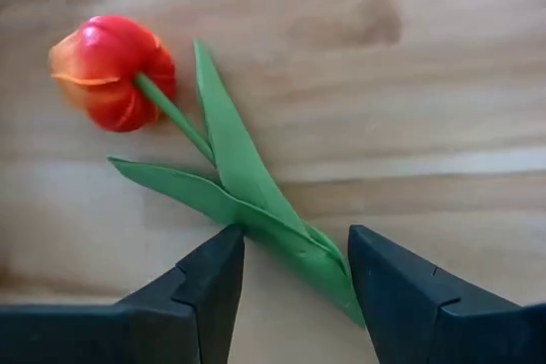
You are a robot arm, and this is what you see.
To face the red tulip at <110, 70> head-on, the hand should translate 5.7 cm to the left and 5.4 cm up.
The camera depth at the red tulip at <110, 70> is 9.6 cm.
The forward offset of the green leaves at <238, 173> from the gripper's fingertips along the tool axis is 0.7 cm.
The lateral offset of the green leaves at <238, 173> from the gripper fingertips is 2.1 cm to the left.
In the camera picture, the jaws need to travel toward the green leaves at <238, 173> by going up.
